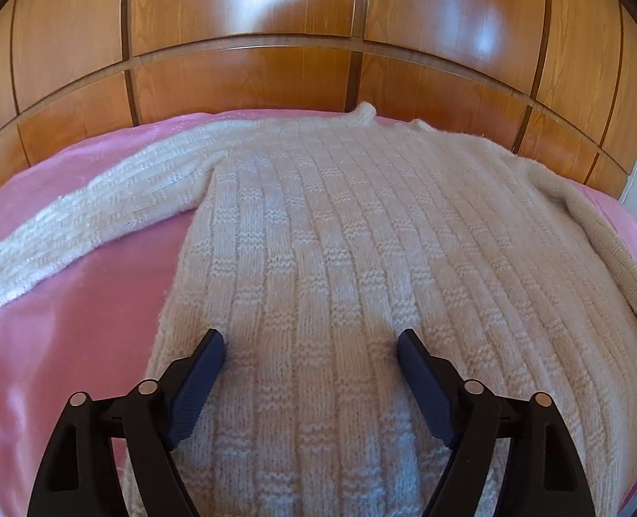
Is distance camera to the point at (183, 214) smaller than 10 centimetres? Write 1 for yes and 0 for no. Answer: 0
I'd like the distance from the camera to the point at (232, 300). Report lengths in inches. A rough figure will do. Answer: Seen from the camera, the point at (232, 300) lies at a depth of 5 inches.
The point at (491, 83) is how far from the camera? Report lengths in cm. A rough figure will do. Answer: The point at (491, 83) appears at a camera distance of 36 centimetres.
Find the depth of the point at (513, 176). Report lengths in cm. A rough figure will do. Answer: Measured from the camera, the point at (513, 176) is 25 centimetres away.
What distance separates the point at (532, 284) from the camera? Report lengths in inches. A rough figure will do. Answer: The point at (532, 284) has a depth from the camera of 6 inches.
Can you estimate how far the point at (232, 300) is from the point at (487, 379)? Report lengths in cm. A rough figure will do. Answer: The point at (487, 379) and the point at (232, 300) sit about 13 centimetres from each other.
